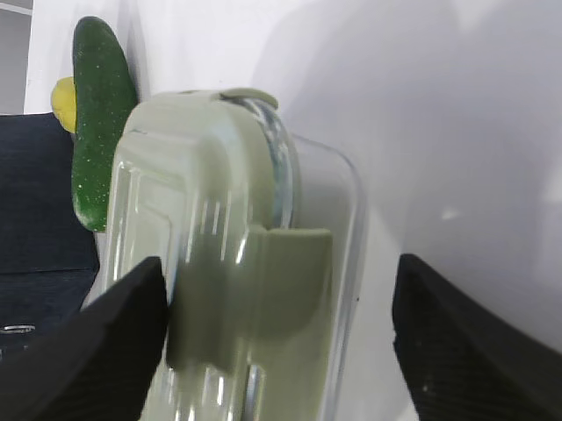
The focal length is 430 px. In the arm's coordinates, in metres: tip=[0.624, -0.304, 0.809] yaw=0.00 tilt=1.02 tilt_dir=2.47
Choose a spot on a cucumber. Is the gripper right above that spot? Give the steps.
Cucumber: pixel (100, 122)
Spot straight below the gripper: (278, 284)
Error right in the picture ≈ -0.202 m
Error up in the picture ≈ 0.097 m
Picture right, in the arm's axes = (cos(yaw), sin(yaw)) = (cos(0.00), sin(0.00)) = (1.000, 0.000)
Picture up, in the arm's axes = (-sin(yaw), cos(yaw)) = (0.000, 1.000)
Move = error right * picture right + error up * picture up = -0.202 * (1.000, 0.000) + 0.097 * (0.000, 1.000) = (-0.202, 0.097) m
Target = tip + move = (0.624, -0.304) + (-0.202, 0.097) = (0.422, -0.207) m
Distance to move = sqrt((-0.202)^2 + 0.097^2) = 0.224 m
Lined up (within 0.02 m)? 0.224 >= 0.02, so no
